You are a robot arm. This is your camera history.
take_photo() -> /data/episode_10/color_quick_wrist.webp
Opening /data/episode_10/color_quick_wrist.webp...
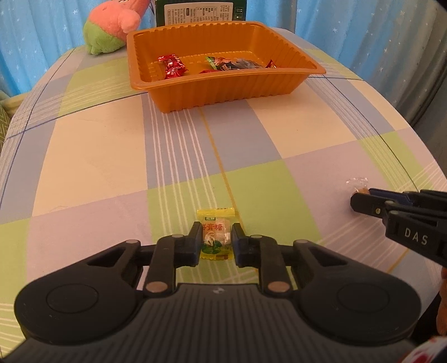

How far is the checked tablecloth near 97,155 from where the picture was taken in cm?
21.0

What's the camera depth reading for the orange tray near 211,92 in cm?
24.3

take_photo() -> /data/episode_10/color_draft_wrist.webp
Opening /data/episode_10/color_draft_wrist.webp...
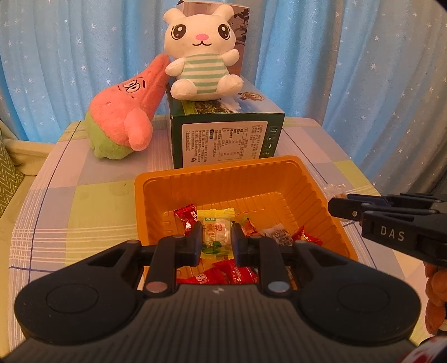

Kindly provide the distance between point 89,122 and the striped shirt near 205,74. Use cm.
24.1

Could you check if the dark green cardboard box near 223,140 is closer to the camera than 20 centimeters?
Nope

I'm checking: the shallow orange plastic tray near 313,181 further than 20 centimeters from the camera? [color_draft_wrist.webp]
Yep

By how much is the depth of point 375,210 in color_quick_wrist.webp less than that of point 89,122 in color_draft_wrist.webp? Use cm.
20.0

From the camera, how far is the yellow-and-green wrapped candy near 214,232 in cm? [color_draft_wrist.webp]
14.5

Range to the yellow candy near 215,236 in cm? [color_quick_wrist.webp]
14.2

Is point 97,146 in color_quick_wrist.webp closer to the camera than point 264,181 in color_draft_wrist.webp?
Yep

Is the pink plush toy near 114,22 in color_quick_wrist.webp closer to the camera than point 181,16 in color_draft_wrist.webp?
Nope

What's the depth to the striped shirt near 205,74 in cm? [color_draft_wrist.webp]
29.7

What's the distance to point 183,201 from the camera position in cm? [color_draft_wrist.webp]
31.8

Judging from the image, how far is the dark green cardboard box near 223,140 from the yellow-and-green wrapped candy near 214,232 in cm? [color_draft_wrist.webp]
23.3

